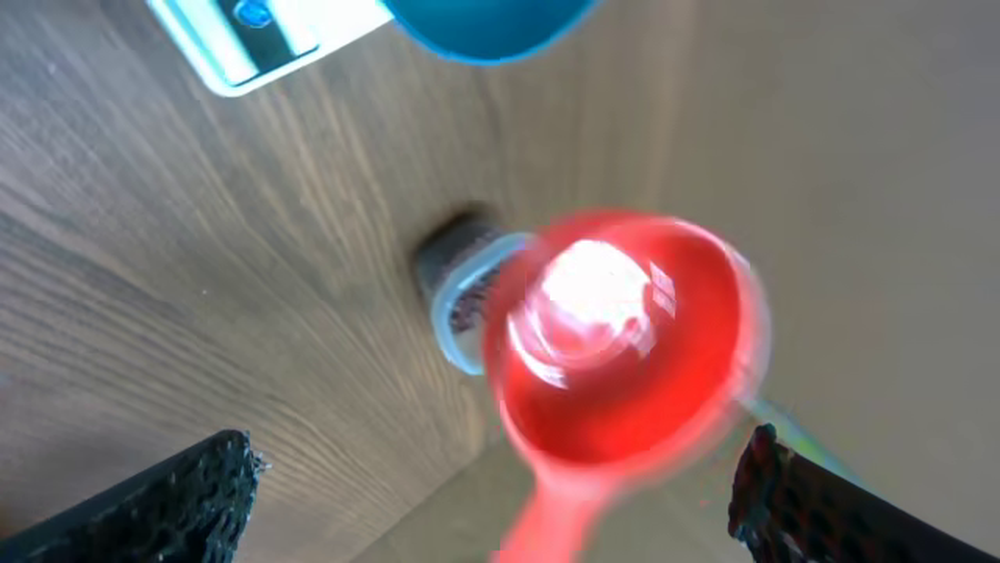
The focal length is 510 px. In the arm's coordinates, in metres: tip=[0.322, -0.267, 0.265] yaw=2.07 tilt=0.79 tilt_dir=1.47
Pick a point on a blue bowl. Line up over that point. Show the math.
Blue bowl: pixel (480, 32)
Spot straight below the gripper: (119, 1)
Offset right in the image ≈ 0.140 m
Offset up in the image ≈ -0.023 m
Image right, in the arm's axes = (cos(yaw), sin(yaw)) = (cos(2.07), sin(2.07)) = (-0.479, 0.878)
Image up, in the arm's axes = (-sin(yaw), cos(yaw)) = (-0.878, -0.479)
Move = offset right · image right + offset up · image up = 0.140 · (-0.479, 0.878) + (-0.023) · (-0.878, -0.479) = (-0.047, 0.134) m
New position = tip + move = (0.322, -0.267) + (-0.047, 0.134) = (0.275, -0.133) m
Distance to move = √((-0.047)² + 0.134²) = 0.142 m
Already lined up (within 0.02 m)? 0.142 ≥ 0.02, so no
